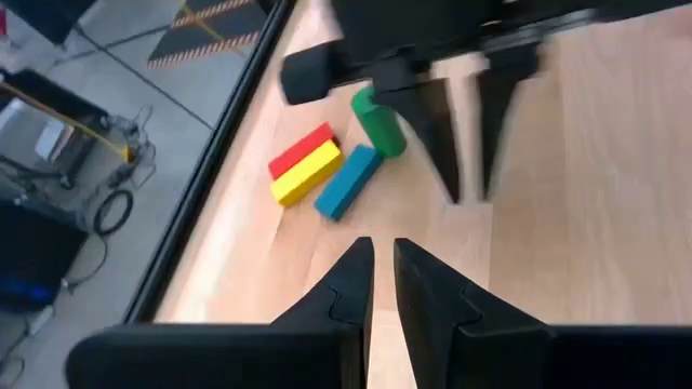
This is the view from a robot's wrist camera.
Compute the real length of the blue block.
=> 7.3 cm, roughly.
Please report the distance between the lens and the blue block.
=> 31.1 cm or so.
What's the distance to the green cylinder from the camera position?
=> 27.7 cm from the camera.
